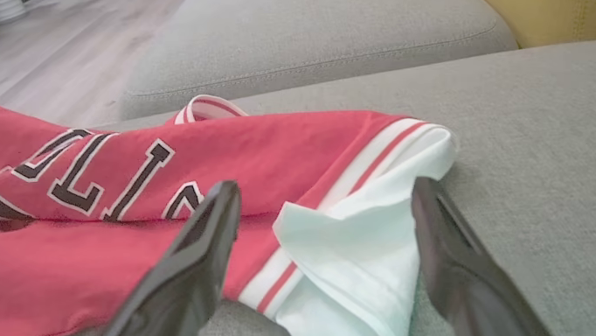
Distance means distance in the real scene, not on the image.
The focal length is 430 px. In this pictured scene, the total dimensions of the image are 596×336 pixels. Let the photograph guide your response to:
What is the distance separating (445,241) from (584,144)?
0.723 feet

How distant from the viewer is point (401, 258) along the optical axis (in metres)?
0.195

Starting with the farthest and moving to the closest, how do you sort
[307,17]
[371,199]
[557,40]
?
[307,17] → [557,40] → [371,199]

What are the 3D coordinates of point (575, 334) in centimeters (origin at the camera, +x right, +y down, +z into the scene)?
(10.9, 6.6, 16.3)

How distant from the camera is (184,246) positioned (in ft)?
0.294

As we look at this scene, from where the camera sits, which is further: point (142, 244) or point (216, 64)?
point (216, 64)

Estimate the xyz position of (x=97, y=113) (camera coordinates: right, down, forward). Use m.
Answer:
(-0.639, -0.175, 1.400)

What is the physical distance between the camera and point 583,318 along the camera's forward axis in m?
0.168

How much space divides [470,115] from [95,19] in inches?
106.31

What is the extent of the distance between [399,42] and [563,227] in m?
0.381

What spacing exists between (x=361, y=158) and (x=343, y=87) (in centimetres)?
16.9

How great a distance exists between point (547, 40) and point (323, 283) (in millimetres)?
505

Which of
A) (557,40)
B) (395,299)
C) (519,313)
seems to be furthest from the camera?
(557,40)

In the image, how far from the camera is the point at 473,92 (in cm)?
32.9

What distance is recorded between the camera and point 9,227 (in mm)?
261

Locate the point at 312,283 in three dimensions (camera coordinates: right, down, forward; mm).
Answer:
(7, 52, 193)

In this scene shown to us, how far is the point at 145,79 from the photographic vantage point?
59.8cm

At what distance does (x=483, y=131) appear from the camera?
0.278m

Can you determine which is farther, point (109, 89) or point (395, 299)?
point (109, 89)

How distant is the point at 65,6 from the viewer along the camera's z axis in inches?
120.62

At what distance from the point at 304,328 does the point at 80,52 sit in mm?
2181

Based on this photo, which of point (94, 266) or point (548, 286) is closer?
point (548, 286)

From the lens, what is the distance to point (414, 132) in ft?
0.754
